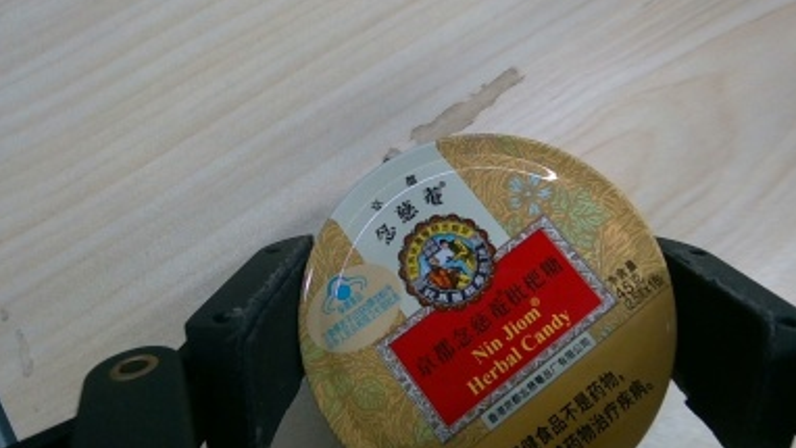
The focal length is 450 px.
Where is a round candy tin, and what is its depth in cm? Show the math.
Pixel: (488, 305)
Endpoints: (303, 309), (672, 309)
Span in the image = 672 − 303 = 369 px
Physical span ≈ 6.5 cm
Depth = focal length × physical span / span in the image = 450 × 6.5 / 369 = 7.9 cm
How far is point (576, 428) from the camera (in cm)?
7.5
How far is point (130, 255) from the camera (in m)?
0.124
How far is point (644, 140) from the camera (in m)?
0.131
